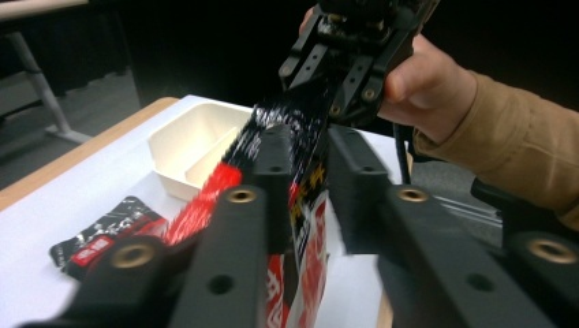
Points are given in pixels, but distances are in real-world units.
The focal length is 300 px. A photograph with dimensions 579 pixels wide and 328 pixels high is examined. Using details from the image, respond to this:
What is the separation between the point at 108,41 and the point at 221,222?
2784 millimetres

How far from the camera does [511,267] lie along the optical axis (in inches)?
2.39

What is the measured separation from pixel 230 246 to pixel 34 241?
0.44 meters

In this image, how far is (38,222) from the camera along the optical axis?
0.39 m

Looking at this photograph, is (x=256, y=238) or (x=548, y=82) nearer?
(x=256, y=238)

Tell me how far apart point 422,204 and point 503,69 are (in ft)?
3.24

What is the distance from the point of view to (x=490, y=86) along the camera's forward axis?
0.26 m

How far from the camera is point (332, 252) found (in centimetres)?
36.6

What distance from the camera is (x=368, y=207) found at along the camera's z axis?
3.31 inches

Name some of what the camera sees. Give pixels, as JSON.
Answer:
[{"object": "bag", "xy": [305, 231]}]

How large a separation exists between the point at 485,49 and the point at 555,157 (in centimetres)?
70.4

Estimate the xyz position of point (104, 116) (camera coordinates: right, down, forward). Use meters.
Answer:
(-1.208, -0.310, 1.923)

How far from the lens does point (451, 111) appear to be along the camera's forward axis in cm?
25.6

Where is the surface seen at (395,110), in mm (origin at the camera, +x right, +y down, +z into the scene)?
(91, -47, 254)

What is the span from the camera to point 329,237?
15.03 inches

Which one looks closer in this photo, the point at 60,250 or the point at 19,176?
the point at 60,250

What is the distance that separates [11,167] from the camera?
150.2cm

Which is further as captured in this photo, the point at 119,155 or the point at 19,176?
the point at 19,176
